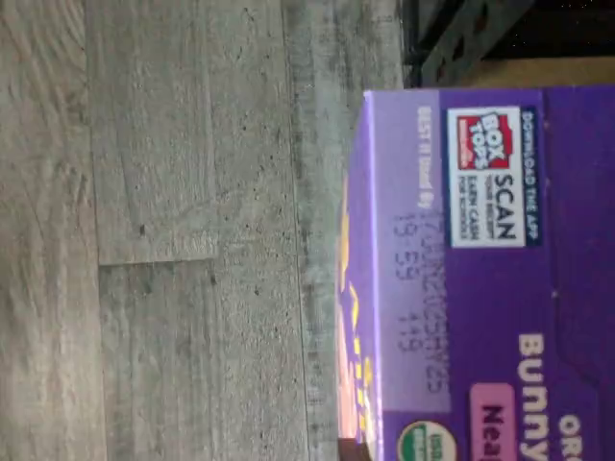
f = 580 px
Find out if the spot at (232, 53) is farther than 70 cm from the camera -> No
